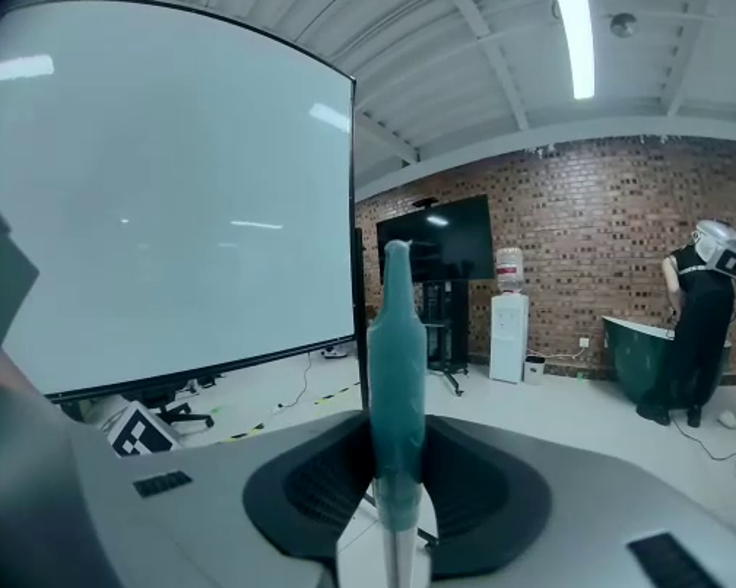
<question>The red brick wall seen at (598,228) is how far from the camera (feet)?</question>
<answer>~4.2 feet.</answer>
<question>The spot at (543,180) is how far from the camera (feet)?</question>
<answer>~5.2 feet.</answer>
<question>The dark monitor seen at (435,242) is how far from the camera (feet)?</question>
<answer>~5.9 feet.</answer>
